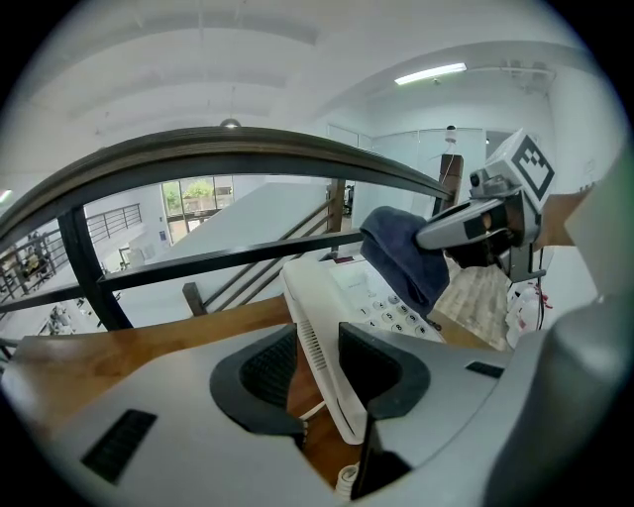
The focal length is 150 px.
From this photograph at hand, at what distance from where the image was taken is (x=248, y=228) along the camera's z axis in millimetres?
1830

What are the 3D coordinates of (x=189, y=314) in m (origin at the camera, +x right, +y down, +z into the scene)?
(-2.103, 1.010, 1.870)

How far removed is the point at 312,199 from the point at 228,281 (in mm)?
1750

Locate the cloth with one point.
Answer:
[402,252]

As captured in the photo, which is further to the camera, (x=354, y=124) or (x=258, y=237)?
(x=354, y=124)

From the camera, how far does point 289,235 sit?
214.2cm

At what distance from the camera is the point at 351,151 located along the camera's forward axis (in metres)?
0.292

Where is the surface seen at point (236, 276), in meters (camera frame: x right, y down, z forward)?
(-1.188, 0.351, 1.961)

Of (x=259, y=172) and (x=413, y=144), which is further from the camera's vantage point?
(x=413, y=144)

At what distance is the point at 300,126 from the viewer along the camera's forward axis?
115.43 inches

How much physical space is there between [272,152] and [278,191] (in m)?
1.831

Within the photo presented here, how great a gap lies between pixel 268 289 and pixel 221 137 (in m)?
2.306

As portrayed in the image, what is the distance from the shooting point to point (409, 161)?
298.1 cm

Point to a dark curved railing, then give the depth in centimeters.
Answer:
[248, 149], 19.5 centimeters

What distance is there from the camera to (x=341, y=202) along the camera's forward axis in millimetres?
2250

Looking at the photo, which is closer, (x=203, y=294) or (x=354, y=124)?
(x=203, y=294)

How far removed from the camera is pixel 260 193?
175.7cm

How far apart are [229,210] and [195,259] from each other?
173.3cm

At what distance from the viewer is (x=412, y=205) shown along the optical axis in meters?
3.208
